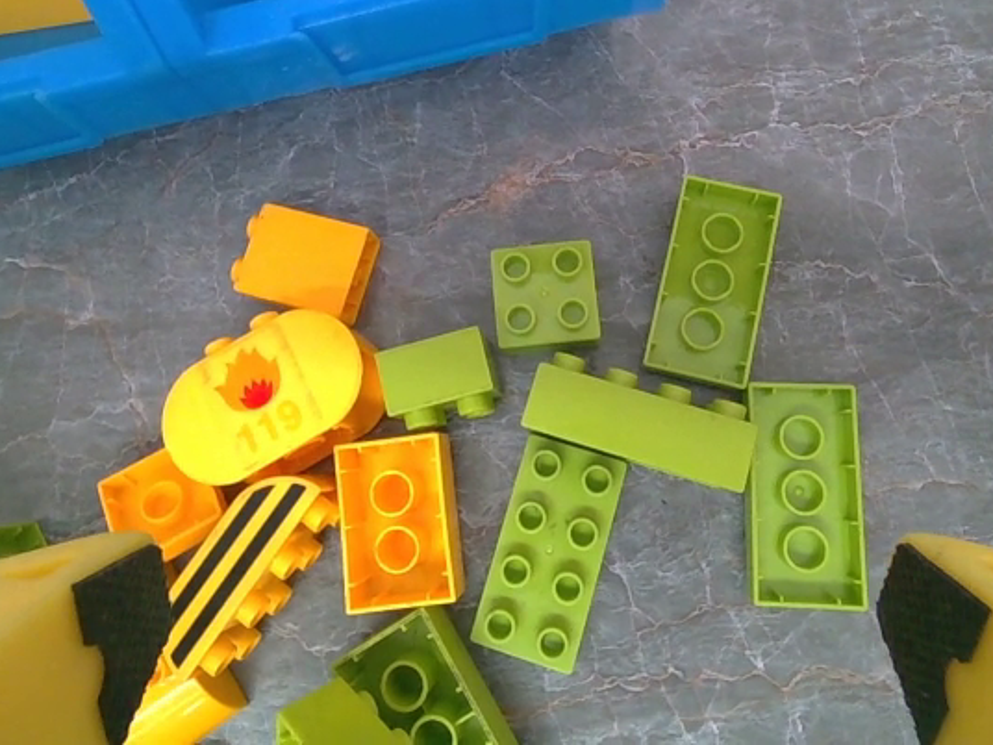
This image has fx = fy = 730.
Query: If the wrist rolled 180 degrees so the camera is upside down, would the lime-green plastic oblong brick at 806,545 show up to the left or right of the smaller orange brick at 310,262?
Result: left
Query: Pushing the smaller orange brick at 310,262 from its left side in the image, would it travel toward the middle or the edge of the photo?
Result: the middle
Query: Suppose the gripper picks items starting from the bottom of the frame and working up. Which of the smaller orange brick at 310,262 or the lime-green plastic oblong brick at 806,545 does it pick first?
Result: the lime-green plastic oblong brick
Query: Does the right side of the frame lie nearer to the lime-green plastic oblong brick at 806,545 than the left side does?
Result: yes
